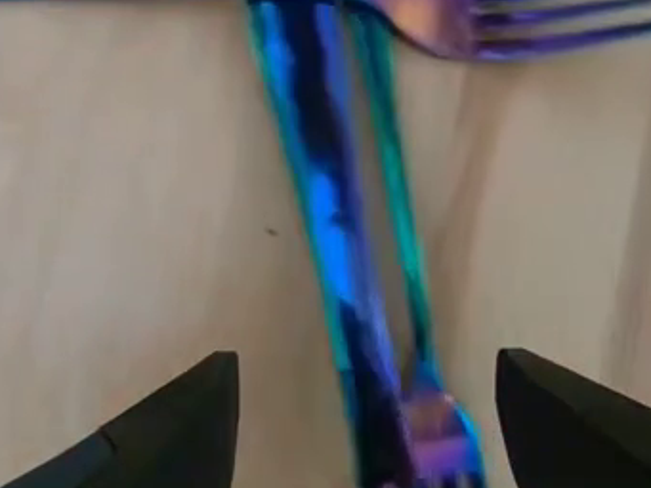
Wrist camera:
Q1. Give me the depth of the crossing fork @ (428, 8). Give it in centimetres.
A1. 15.0

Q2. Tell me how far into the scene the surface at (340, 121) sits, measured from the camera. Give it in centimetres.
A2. 14.2

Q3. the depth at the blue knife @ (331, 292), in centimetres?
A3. 13.9

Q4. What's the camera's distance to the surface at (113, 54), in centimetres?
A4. 14.0

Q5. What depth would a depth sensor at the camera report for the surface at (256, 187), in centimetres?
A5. 14.3

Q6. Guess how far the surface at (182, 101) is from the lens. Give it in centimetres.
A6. 14.2

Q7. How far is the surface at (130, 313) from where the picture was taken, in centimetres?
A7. 13.6

